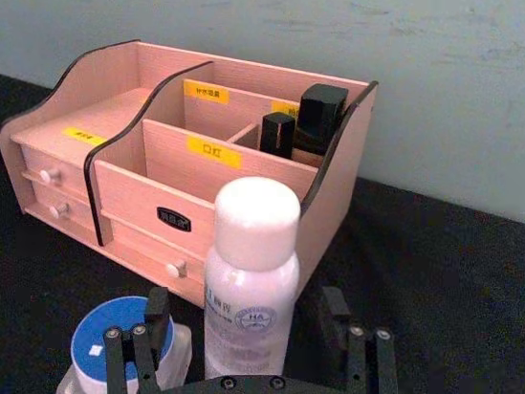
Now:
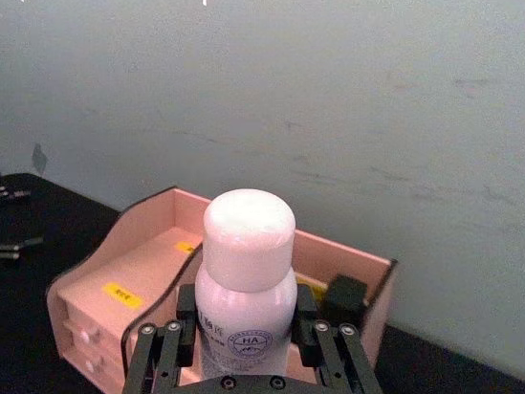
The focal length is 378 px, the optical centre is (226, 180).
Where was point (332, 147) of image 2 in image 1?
out of view
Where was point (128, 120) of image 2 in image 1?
out of view
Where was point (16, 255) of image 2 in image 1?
out of view
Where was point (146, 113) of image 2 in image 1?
out of view
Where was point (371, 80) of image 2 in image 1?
out of view
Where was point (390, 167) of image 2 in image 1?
[370, 0]
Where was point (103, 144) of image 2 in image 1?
[56, 19]
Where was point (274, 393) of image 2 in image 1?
on the gripper
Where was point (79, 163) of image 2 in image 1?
[31, 46]
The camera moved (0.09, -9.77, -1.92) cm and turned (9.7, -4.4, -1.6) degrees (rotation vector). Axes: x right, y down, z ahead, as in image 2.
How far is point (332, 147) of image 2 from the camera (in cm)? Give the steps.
Match in image 1: out of view, so can't triangulate
Estimated depth ≈ 44.0 cm
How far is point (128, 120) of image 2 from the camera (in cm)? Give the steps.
Match in image 1: out of view, so can't triangulate
Estimated depth ≈ 63.0 cm
